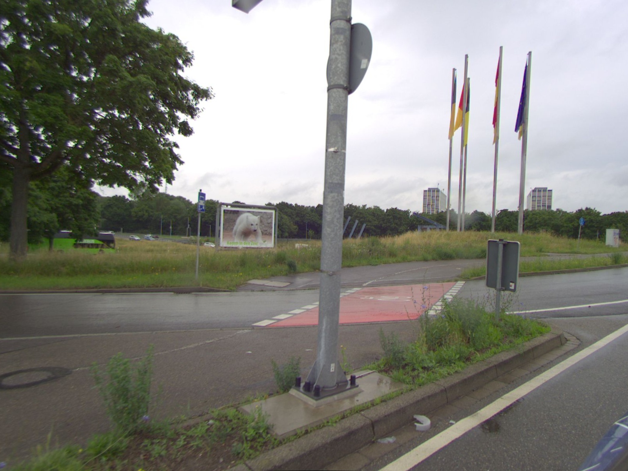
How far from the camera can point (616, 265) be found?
66.9 feet

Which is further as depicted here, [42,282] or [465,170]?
[465,170]

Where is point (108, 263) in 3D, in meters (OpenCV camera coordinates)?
(-9.32, 1.24, 17.73)

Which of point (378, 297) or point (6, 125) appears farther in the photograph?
point (6, 125)

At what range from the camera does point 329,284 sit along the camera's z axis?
13446 mm

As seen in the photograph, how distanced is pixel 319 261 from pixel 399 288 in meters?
6.53

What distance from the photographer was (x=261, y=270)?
1579 centimetres

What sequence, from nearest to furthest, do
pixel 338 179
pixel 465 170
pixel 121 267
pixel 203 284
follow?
1. pixel 338 179
2. pixel 203 284
3. pixel 121 267
4. pixel 465 170

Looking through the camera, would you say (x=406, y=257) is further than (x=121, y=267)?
Yes

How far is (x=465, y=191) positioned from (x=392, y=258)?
31.7m

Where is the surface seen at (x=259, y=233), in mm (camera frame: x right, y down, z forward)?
(-7400, -300, 53280)

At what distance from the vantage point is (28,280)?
12.8 metres

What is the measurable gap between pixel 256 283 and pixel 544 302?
8412 mm

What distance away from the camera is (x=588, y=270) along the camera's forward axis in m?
18.6

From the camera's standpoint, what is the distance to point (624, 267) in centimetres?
1976

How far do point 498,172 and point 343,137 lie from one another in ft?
136

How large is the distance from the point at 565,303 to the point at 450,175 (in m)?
39.0

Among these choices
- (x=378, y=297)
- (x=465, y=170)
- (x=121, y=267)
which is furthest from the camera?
(x=465, y=170)

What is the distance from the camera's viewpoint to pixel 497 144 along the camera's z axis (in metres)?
40.1

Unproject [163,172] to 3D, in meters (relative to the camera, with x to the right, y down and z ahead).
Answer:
(-5.70, -2.28, 14.68)

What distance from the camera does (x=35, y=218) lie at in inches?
1808

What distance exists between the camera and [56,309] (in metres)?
8.12

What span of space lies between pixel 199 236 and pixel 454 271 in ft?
35.4
